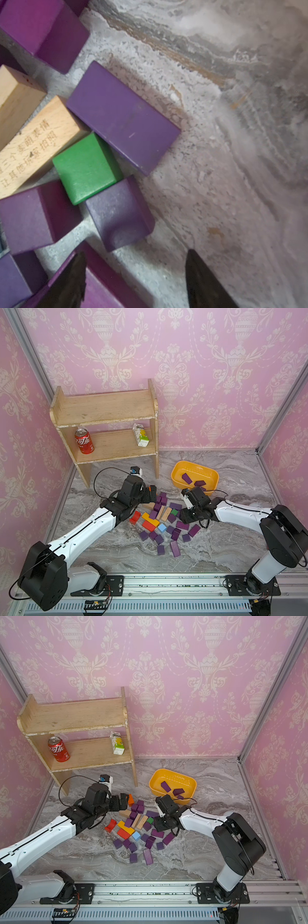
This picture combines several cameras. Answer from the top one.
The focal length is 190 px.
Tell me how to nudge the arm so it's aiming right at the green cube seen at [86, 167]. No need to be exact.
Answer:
Left by 3 centimeters, up by 3 centimeters
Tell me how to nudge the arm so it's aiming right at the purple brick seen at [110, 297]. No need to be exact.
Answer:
Left by 1 centimeter, down by 3 centimeters
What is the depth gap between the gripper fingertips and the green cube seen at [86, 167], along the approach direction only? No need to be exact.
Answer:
Approximately 3 centimeters
